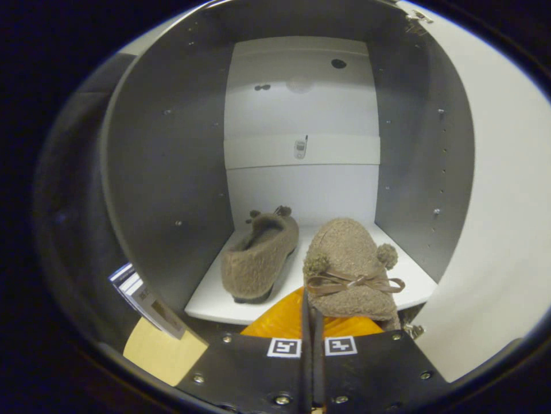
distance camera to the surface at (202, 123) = 27.4 cm
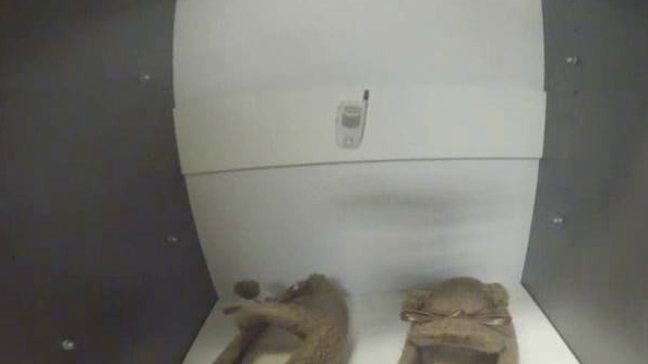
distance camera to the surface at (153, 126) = 28.2 cm
